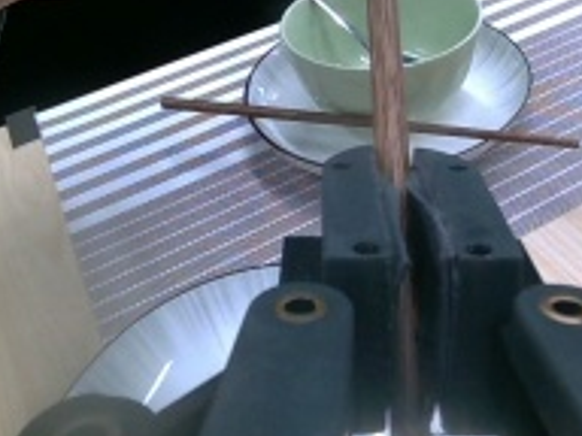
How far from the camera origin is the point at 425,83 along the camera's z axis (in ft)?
1.165

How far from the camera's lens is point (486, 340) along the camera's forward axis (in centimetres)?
7.7

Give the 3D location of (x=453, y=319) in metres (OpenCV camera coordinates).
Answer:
(0.019, 0.012, 0.077)

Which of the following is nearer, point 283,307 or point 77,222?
point 283,307

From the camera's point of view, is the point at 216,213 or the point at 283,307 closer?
the point at 283,307

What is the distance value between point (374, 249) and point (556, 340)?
0.024 m

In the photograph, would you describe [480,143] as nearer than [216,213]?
Yes

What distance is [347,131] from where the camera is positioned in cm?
39.7

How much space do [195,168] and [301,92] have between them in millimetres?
84

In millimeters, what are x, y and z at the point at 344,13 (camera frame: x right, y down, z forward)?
(35, -135, 424)

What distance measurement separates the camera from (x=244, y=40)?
0.541 meters

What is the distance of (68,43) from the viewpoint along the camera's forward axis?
48.43 inches

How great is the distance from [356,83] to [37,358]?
0.216m

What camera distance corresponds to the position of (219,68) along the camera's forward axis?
20.31 inches

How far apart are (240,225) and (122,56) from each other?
1.030 metres

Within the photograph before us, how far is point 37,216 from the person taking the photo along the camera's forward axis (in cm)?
42.4

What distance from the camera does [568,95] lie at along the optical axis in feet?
1.364
